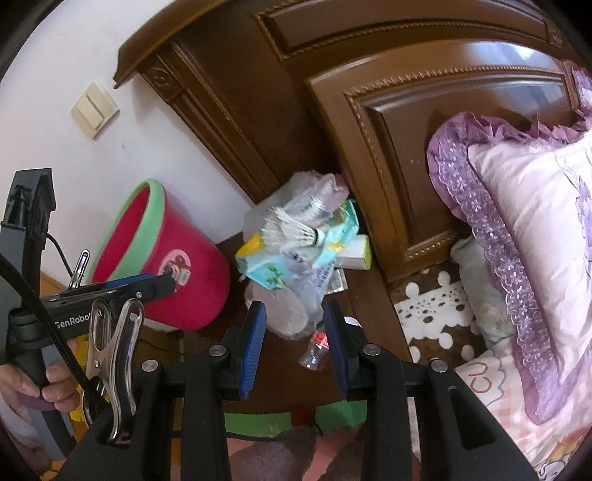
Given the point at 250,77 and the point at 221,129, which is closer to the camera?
the point at 250,77

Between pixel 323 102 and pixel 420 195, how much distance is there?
18.6 centimetres

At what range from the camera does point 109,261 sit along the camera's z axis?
0.357m

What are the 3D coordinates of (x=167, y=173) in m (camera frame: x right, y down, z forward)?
(-0.252, -0.143, 0.372)

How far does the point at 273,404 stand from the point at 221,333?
174 mm

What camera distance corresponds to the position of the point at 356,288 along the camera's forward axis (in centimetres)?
35.7

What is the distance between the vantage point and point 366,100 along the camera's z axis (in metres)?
0.226

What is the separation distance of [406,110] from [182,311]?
0.460m

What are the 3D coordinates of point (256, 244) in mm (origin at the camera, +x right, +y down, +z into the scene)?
(-66, -4, 360)

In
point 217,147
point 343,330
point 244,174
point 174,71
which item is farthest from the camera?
point 244,174

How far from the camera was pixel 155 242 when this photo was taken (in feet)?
0.878

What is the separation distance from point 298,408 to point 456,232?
1.275 ft

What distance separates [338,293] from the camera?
0.363m

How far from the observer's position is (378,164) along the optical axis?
0.269 metres

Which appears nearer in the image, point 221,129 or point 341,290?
point 221,129

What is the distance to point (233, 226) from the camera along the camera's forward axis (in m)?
0.525

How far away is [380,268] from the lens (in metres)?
0.358

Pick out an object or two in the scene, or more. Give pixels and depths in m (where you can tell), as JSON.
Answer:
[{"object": "purple frilled pillow", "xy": [518, 222]}, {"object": "red label", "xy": [319, 339], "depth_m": 0.327}, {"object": "brown dotted cloth", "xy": [433, 311], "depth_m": 0.335}, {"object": "wooden headboard", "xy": [407, 148], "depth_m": 0.255}, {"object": "wall switch", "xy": [94, 109]}, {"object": "white shuttlecock", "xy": [296, 228], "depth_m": 0.283}]
